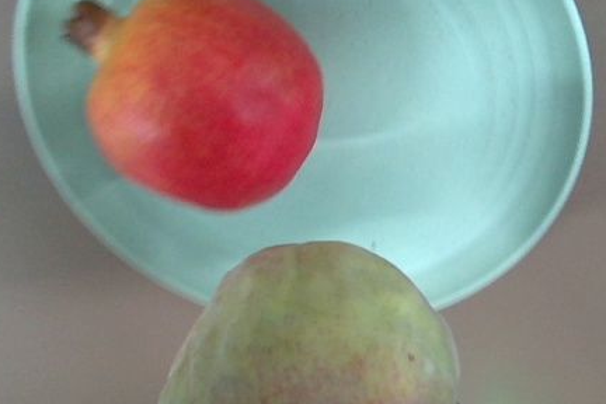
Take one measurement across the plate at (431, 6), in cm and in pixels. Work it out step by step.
True span ≈ 22.2 cm
Edge pixels: (18, 98), (591, 98)
Apparent span = 591 - 18 = 573 px
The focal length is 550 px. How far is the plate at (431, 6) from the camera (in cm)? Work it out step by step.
Distance = focal length · true span / apparent span = 550 · 22.2 / 573 = 21.3 cm
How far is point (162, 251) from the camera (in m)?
0.28
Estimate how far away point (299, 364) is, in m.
0.10
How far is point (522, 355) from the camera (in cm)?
33.9
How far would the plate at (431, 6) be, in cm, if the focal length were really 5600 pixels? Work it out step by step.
Distance = focal length · true span / apparent span = 5600 · 22.2 / 573 = 217.0 cm
